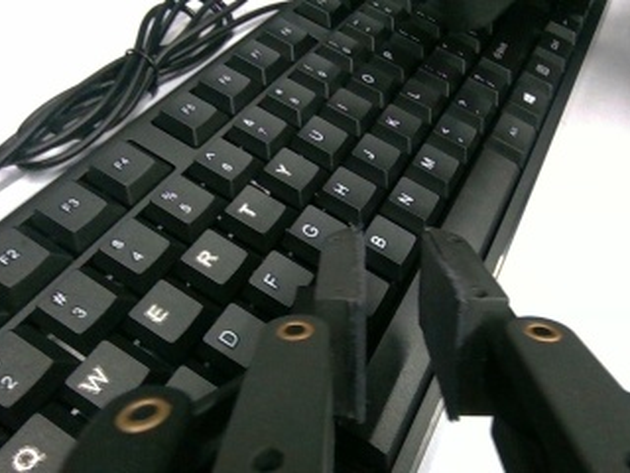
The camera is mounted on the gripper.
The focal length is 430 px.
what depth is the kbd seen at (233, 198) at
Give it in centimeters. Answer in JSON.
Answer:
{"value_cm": 13.6}
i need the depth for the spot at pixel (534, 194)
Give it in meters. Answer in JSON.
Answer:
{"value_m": 0.169}
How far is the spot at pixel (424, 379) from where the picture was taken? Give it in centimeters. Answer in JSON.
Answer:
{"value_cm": 11.1}
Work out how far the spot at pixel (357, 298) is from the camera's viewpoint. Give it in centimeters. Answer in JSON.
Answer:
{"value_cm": 7.2}
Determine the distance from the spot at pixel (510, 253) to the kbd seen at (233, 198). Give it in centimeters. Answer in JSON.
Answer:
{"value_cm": 10.1}
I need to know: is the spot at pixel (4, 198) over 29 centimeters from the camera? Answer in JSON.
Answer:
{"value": false}
